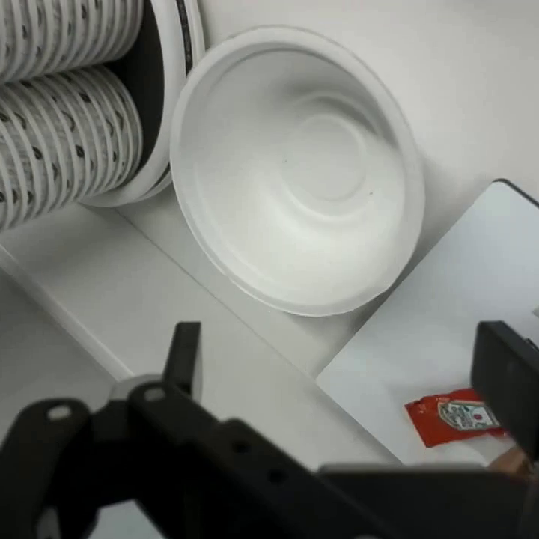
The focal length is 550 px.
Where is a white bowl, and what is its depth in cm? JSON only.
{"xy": [295, 171], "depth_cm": 34.2}
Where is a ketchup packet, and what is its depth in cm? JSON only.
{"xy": [455, 415], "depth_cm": 34.2}
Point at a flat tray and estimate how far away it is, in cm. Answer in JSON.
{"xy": [451, 299], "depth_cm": 31.5}
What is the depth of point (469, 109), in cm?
26.7
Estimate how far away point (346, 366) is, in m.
0.385
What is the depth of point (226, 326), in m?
0.438
